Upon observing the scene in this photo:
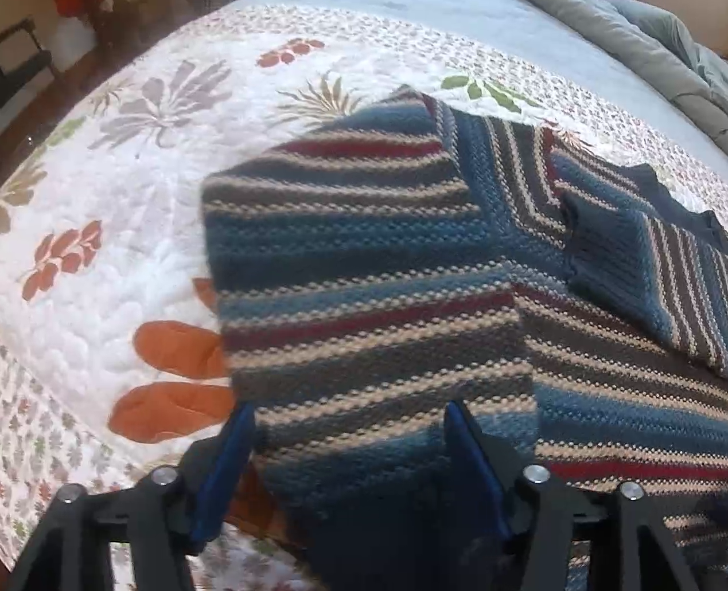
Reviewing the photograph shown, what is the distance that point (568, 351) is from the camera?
0.585ft

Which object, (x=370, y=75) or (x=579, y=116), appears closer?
(x=370, y=75)

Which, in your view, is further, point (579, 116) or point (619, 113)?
point (619, 113)

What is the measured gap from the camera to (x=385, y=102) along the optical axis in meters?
0.23

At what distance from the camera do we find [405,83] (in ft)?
1.00

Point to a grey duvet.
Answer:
(664, 55)

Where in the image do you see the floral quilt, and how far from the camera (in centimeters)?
(92, 221), 20.2 centimeters

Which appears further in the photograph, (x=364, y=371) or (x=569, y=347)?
(x=569, y=347)

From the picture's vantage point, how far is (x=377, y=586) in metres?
0.12

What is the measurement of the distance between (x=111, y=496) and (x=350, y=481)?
0.10 meters

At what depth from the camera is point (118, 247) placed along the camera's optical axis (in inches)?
7.51

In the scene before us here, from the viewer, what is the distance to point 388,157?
20.0 cm

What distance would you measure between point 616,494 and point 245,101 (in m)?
0.35

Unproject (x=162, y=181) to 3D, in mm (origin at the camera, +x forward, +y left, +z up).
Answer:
(223, 150, 87)

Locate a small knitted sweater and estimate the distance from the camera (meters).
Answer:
(635, 382), 0.171 meters

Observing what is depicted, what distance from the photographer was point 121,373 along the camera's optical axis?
0.15 meters

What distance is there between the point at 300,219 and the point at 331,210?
17 millimetres

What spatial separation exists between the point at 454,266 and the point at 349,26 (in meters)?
0.44

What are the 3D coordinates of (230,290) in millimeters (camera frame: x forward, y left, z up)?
(155, 61, 2)

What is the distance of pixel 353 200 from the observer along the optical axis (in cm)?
17.9
